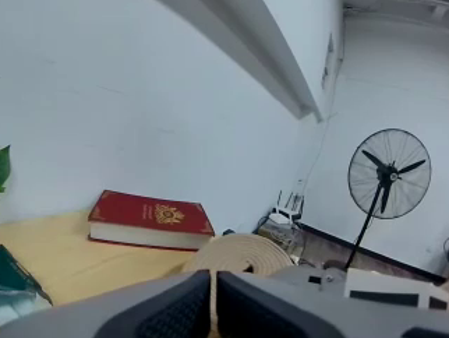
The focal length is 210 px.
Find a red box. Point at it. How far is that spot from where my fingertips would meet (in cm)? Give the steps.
Where the fingertips would meet: at (227, 264), depth ≈ 11.0 cm
Red box: at (149, 221), depth ≈ 45.4 cm
Forward = object depth - fingertip depth = 45.4 - 11.0 = 34.4 cm
Right of the fingertips ≈ -15.1 cm
Down from the fingertips ≈ 6.7 cm
Total distance = sqrt(forward^2 + right^2 + down^2) = sqrt(34.4^2 + (-15.1)^2 + 6.7^2) = 38.2 cm
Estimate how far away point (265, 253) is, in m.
0.335
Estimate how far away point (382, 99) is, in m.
2.228
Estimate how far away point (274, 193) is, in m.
2.066
